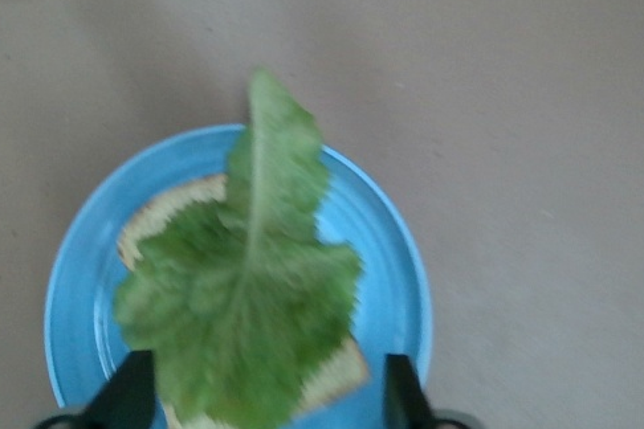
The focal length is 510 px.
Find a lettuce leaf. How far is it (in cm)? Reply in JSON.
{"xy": [240, 302], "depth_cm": 24.7}
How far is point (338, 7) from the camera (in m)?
0.31
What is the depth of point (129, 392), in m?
0.13
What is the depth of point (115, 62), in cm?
31.5
